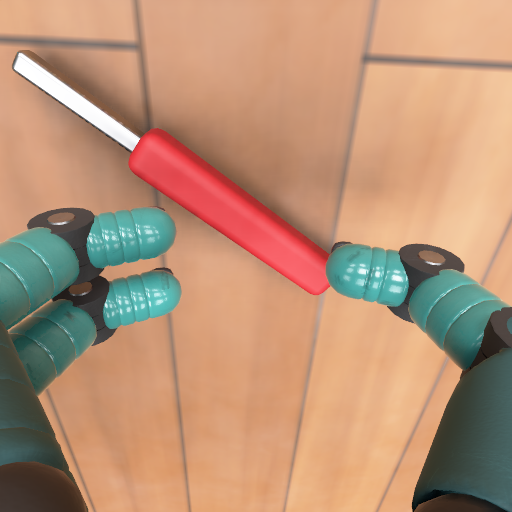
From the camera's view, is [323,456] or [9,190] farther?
[323,456]

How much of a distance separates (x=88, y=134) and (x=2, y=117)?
0.03 m

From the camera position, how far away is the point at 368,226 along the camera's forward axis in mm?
160

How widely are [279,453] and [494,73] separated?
10.03 inches

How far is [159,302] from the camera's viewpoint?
0.11m

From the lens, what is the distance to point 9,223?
157mm

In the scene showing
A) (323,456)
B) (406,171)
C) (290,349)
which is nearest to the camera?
(406,171)

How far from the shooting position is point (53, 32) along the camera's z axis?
0.395ft

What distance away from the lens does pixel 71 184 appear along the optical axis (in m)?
0.15

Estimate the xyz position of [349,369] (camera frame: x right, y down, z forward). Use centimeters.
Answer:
(5.6, 6.8, 20.8)

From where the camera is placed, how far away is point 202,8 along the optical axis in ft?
0.39

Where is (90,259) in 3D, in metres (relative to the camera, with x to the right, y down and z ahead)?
(-0.045, 0.001, 0.094)

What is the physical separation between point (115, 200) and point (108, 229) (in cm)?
6.5

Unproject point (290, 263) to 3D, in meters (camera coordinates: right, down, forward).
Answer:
(0.015, 0.003, 0.148)

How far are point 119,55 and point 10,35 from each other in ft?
0.12

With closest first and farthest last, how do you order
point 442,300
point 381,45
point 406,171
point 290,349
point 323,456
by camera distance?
1. point 442,300
2. point 381,45
3. point 406,171
4. point 290,349
5. point 323,456

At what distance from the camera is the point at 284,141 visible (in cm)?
14.0

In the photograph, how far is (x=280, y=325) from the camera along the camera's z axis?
19.0 cm

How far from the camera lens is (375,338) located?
0.20 m

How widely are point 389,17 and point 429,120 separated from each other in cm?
4.0

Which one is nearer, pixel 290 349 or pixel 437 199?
pixel 437 199

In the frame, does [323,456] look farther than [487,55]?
Yes

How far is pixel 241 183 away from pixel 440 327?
0.09 meters
